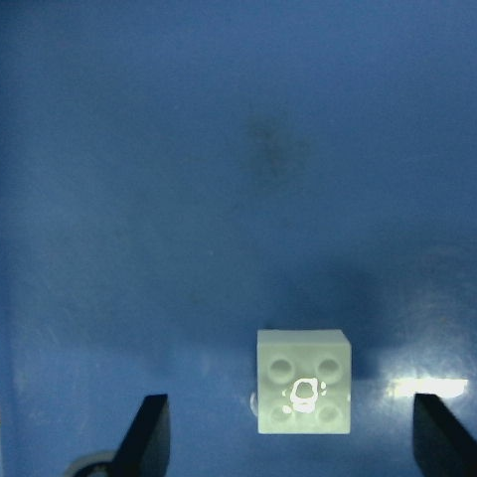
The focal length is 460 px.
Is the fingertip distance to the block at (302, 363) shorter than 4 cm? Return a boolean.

True

